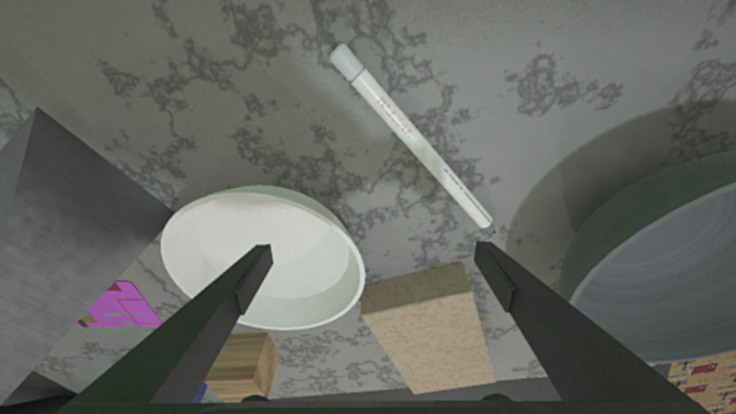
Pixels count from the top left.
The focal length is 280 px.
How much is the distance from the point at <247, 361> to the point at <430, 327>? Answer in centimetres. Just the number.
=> 13.5
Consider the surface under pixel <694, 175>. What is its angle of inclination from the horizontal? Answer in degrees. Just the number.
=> 68
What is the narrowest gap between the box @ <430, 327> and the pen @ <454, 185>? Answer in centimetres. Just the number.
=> 2.9
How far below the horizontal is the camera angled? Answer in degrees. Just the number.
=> 54
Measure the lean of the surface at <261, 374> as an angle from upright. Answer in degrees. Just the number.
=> 1
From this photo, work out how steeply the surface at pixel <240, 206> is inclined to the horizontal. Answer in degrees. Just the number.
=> 0
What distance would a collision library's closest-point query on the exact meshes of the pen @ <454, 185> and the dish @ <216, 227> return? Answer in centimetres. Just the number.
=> 4.9
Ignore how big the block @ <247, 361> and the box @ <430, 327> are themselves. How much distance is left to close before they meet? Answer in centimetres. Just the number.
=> 9.1
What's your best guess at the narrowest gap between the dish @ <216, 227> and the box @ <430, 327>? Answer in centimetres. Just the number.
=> 0.7
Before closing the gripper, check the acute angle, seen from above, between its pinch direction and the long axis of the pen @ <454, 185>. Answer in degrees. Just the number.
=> 48
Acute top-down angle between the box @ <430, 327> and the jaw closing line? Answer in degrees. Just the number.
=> 70
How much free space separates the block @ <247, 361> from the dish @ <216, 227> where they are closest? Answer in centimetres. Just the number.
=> 4.2
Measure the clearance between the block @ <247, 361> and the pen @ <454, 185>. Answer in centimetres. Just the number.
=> 17.9
